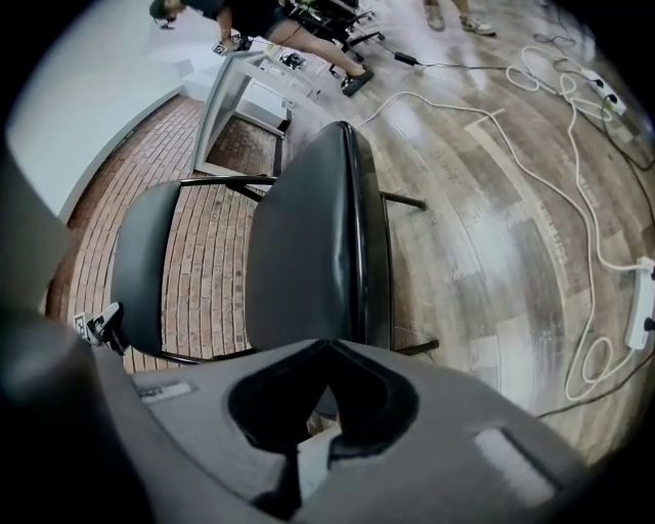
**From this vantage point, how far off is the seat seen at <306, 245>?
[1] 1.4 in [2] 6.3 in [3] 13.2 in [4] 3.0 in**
2

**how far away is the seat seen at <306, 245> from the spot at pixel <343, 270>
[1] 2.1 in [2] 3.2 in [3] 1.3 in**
1

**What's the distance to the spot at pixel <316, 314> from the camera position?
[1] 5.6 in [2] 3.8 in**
1

